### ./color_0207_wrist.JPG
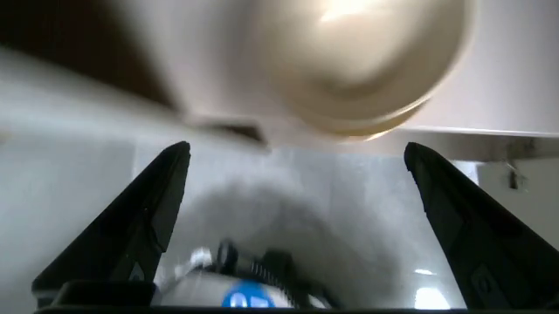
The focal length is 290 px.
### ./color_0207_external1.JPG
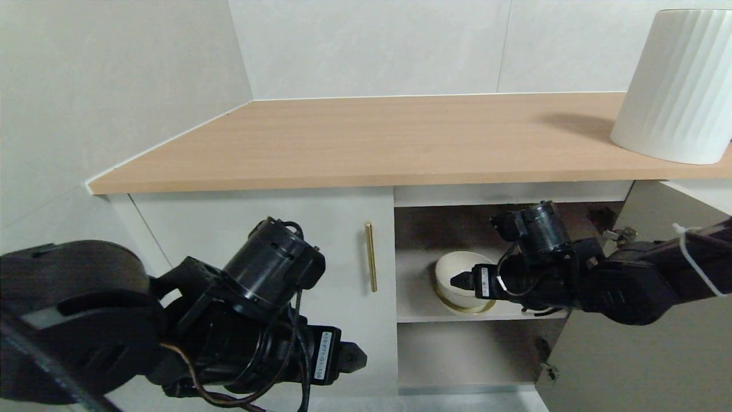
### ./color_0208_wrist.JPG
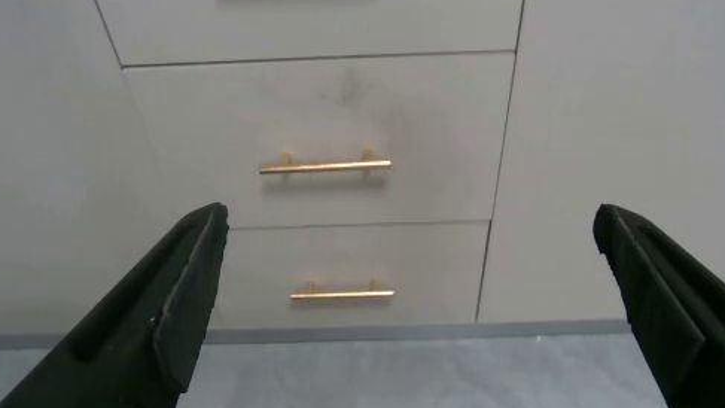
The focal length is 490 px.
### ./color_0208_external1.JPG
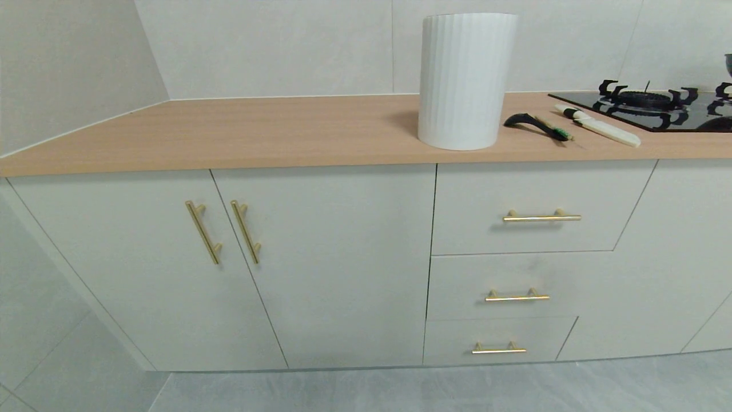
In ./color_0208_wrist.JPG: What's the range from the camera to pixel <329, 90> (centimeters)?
51.2 cm
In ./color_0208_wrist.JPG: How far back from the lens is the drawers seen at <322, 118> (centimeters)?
53.4 cm
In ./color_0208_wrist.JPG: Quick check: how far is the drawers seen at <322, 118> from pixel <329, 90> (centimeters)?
3.5 cm
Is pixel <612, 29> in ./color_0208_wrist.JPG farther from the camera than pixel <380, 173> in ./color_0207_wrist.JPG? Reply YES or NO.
NO
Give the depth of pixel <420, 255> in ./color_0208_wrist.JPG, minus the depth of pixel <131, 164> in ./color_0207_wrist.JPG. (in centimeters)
-15.8 cm
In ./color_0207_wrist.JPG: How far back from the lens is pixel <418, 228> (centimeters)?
63.2 cm
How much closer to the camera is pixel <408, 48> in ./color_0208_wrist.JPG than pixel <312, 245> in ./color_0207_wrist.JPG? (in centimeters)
21.4 cm
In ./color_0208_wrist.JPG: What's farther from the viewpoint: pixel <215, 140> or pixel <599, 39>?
pixel <215, 140>
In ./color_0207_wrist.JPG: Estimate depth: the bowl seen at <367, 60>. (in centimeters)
25.4 cm
